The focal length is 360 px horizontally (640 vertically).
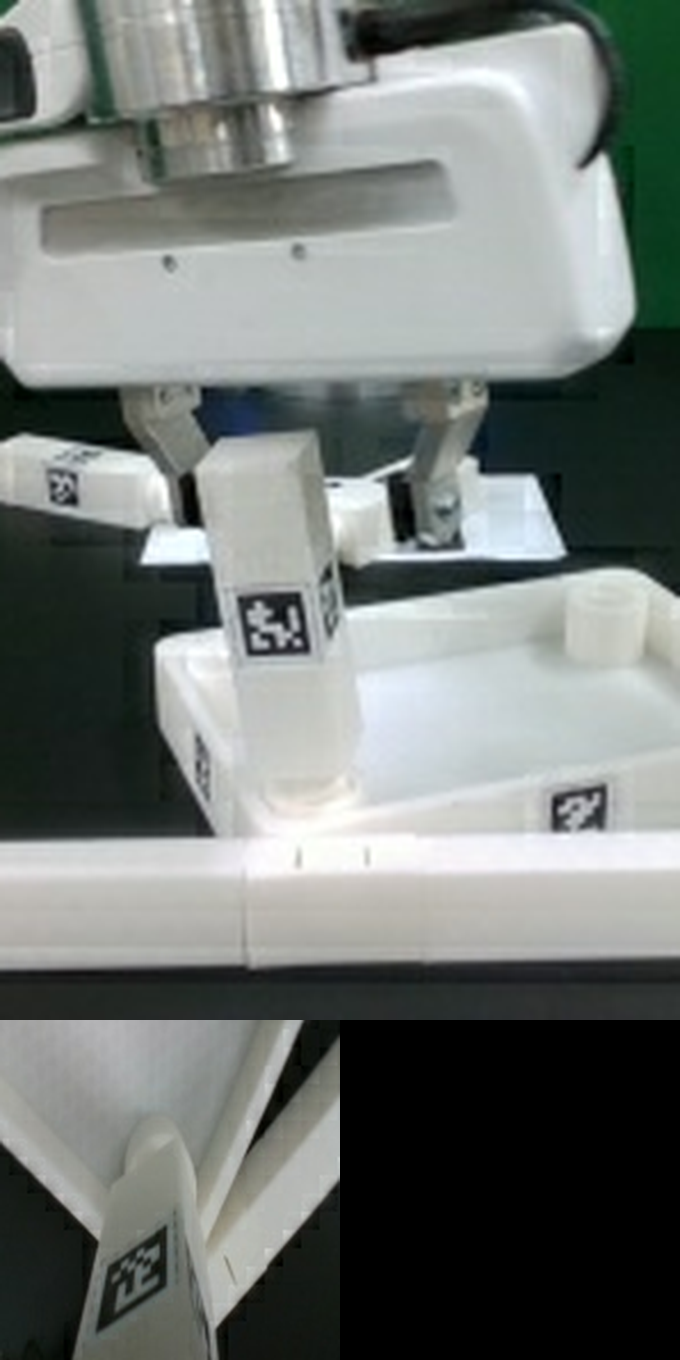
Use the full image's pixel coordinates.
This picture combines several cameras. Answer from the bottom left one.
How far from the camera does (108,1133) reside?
18.0 cm

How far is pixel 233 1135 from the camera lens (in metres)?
0.165

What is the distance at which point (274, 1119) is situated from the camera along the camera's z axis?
0.628ft

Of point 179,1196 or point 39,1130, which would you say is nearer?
point 179,1196

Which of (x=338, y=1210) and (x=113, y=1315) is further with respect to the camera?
(x=338, y=1210)

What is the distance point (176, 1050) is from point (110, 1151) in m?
0.043

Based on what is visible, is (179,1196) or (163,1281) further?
(179,1196)

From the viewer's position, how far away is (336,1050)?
184 millimetres

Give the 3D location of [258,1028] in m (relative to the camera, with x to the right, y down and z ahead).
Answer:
(0.045, -0.046, 0.180)

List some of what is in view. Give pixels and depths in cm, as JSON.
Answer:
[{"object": "tagged leg", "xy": [142, 1281], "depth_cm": 9.7}]

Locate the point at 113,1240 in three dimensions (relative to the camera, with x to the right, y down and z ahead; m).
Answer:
(-0.019, 0.009, 0.120)

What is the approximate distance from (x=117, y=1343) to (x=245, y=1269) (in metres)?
0.101

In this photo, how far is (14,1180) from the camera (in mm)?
181

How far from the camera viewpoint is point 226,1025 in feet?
0.583

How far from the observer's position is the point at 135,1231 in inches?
4.55

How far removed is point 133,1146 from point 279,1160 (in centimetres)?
7.1

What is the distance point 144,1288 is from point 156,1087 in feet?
0.311

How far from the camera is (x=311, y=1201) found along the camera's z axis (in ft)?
0.563
